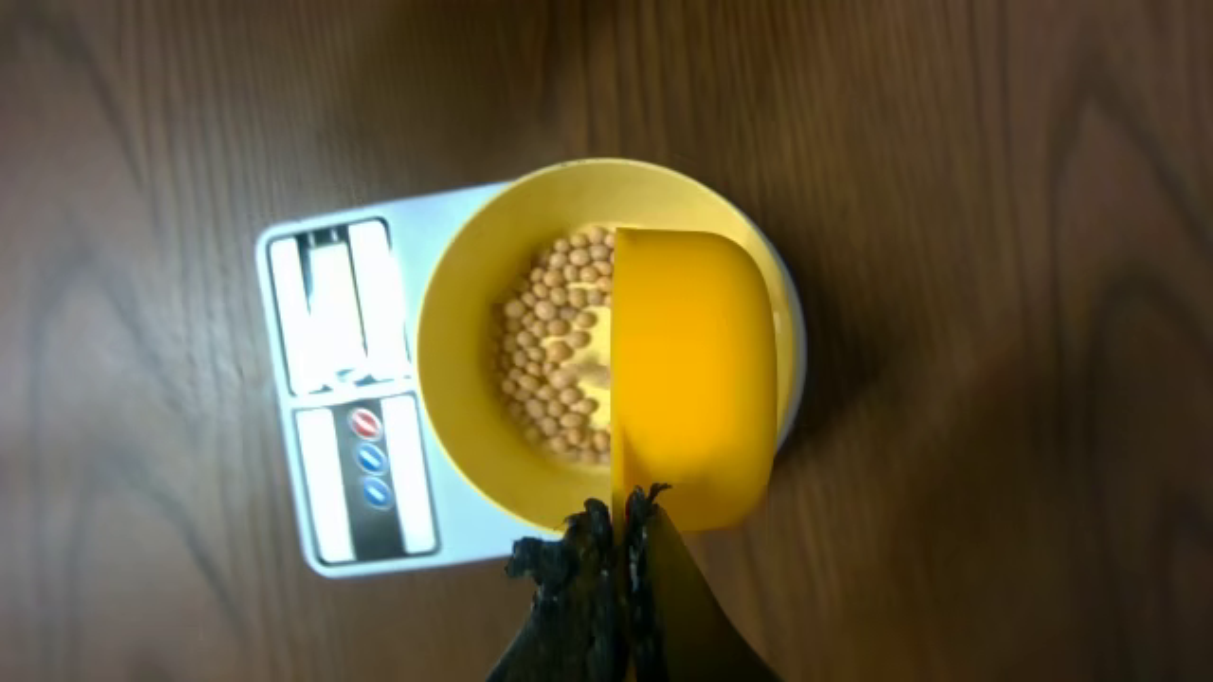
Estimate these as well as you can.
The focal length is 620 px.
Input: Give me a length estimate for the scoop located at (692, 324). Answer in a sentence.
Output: At full length, the scoop located at (692, 324) measures close to 6.0 cm.
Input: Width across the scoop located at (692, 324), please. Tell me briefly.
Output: Measured across, the scoop located at (692, 324) comes to 3.2 cm.
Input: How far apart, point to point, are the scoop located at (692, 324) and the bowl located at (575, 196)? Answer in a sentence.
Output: Measured point to point, the scoop located at (692, 324) and the bowl located at (575, 196) are 10.3 cm apart.
